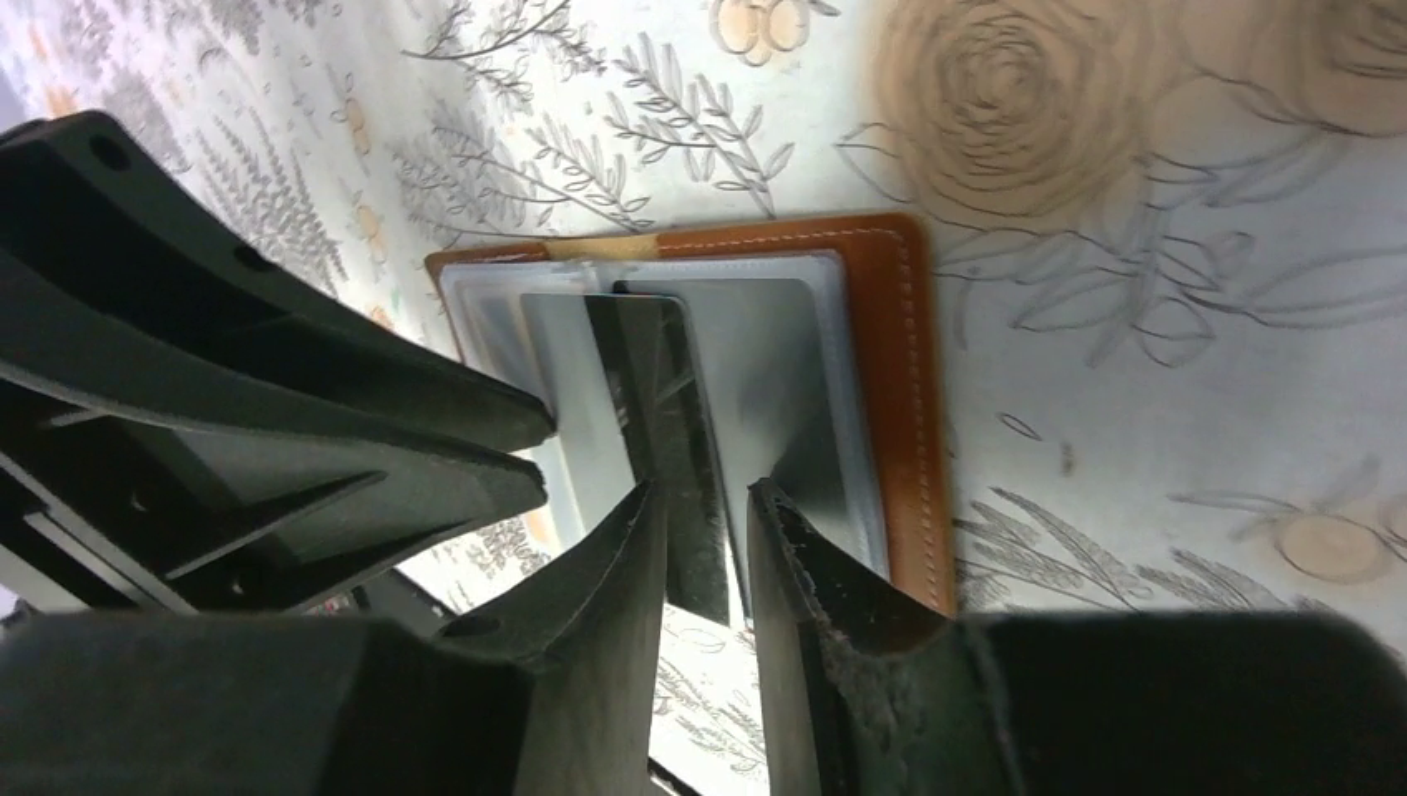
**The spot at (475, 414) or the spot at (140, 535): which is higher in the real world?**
The spot at (140, 535).

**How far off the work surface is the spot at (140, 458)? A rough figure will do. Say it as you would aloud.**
Nine centimetres.

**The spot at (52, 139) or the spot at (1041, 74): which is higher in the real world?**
The spot at (52, 139).

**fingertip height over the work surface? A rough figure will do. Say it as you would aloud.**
Two centimetres.

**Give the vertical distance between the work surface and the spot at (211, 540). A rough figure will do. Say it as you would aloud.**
Nine centimetres.

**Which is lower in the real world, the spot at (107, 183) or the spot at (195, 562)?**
The spot at (107, 183).

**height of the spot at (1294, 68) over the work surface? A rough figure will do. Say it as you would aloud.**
Zero centimetres.

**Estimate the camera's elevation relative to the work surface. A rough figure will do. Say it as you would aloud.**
Eleven centimetres.

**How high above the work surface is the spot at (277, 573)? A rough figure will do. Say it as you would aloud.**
Eight centimetres.

